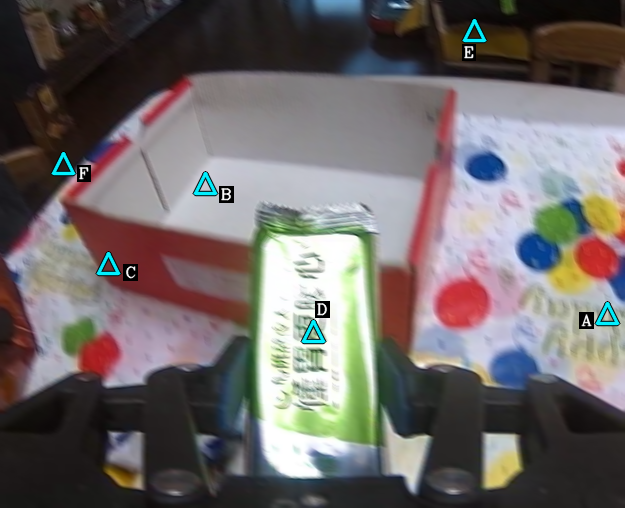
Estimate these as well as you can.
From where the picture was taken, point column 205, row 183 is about 50.6 centimeters away.
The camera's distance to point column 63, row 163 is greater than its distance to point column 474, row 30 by 27.2 centimeters.
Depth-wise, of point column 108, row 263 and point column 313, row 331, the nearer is point column 313, row 331.
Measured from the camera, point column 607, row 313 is 32.2 centimeters away.
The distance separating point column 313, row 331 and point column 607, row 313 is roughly 29.8 centimeters.
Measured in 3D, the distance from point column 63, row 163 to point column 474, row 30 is 199.8 centimeters.
